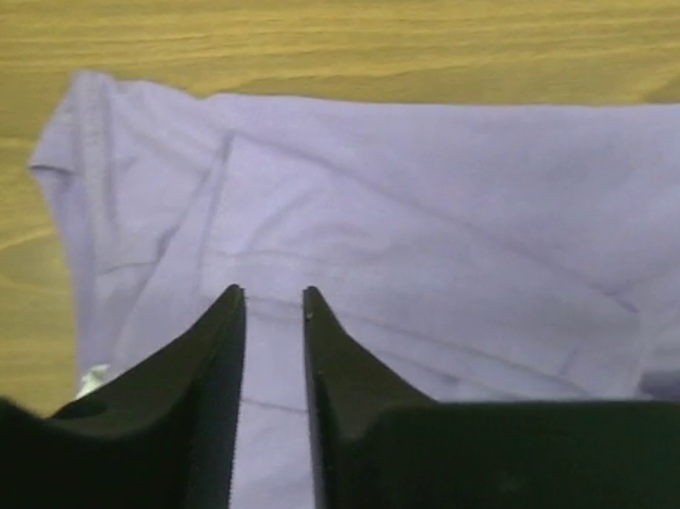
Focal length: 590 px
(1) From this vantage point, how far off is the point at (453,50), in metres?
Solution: 0.262
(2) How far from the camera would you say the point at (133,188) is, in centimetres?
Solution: 25.0
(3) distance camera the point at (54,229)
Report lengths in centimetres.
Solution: 25.0
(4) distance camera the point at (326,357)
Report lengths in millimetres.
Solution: 99
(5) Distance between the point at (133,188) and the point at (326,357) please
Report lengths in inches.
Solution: 7.1
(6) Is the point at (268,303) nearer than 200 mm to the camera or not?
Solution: no
